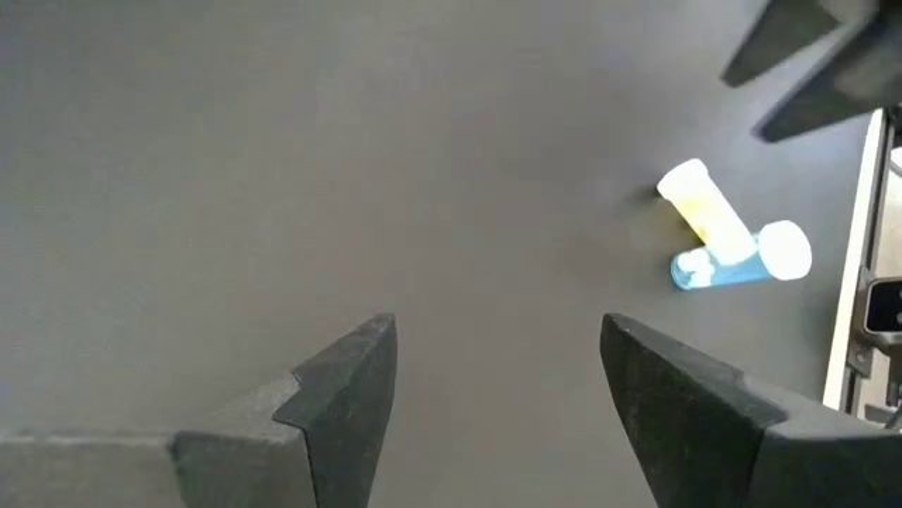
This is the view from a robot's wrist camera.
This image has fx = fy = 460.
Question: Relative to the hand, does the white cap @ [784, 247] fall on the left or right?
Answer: right

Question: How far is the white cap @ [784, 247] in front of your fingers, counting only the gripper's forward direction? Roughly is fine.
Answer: approximately 105 mm

